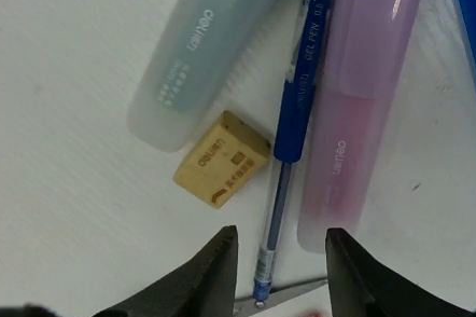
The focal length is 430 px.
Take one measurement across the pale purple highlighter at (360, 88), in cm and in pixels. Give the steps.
Physical span ≈ 2.2 cm
Edges: (322, 80), (393, 95)
Span in the image = √((393 - 322)² + (95 - 80)²) = 73 px
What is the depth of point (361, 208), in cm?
16.8
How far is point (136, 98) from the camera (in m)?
0.151
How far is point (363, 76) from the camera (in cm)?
12.5
